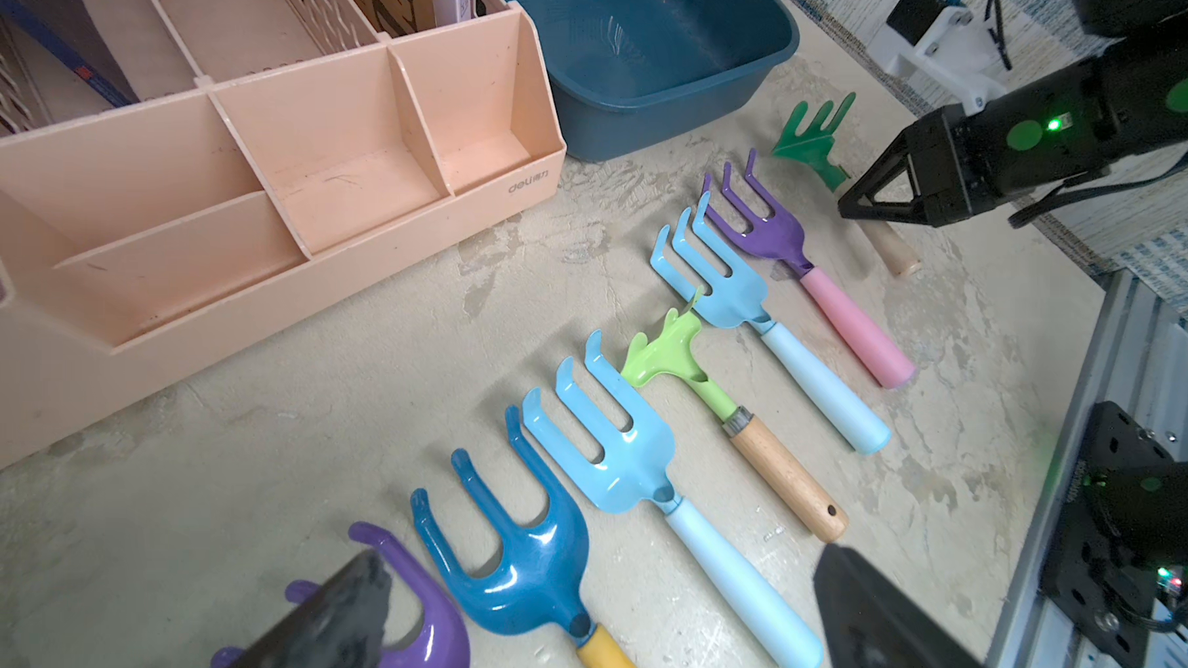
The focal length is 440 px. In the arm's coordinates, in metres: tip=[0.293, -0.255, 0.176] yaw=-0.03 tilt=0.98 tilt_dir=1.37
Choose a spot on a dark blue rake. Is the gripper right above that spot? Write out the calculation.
Dark blue rake: pixel (517, 554)
Going straight down, the gripper lands at: (537, 571)
Error right in the picture ≈ -0.010 m
Error up in the picture ≈ 0.008 m
Picture right, in the arm's axes = (cos(yaw), sin(yaw)) = (cos(-0.03), sin(-0.03)) = (1.000, -0.030)
Picture up, in the arm's axes = (-sin(yaw), cos(yaw)) = (0.030, 1.000)
Move = error right × picture right + error up × picture up = -0.010 × (1.000, -0.030) + 0.008 × (0.030, 1.000) = (-0.010, 0.008) m
Goal = tip + move = (0.293, -0.255) + (-0.010, 0.008) = (0.283, -0.247) m
Length of the move = √((-0.010)² + 0.008²) = 0.013 m
Lined up (within 0.02 m)? 0.013 < 0.02, so yes
